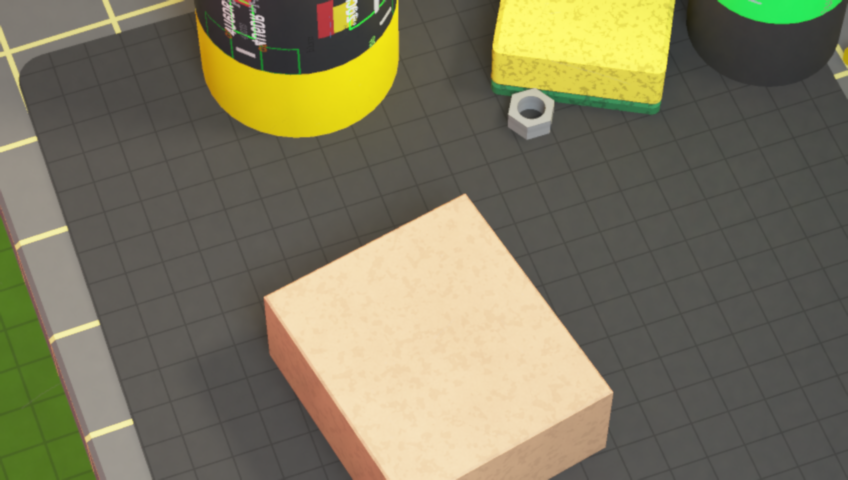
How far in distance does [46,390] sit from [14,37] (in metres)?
0.94

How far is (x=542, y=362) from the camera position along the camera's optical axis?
0.82 meters

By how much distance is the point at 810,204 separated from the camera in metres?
0.90

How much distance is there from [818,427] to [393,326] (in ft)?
0.51

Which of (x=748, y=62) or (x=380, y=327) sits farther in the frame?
(x=748, y=62)

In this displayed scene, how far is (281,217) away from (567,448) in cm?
14.7

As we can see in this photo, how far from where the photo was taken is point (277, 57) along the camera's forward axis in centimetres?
87.6

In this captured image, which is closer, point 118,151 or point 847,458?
point 847,458

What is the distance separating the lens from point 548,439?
2.669ft

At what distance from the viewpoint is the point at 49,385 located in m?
1.85

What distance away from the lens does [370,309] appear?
82.9 cm

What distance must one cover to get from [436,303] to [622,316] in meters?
0.08

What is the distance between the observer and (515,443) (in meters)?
0.80

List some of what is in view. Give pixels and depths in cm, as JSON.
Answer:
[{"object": "box", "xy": [437, 359], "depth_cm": 81.9}]

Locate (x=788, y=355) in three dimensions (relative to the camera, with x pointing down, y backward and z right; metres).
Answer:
(0.041, -0.868, 0.131)

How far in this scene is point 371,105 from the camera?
92.1 cm

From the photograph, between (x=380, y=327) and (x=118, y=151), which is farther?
(x=118, y=151)

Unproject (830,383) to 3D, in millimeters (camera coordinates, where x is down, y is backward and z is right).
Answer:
(51, -862, 145)
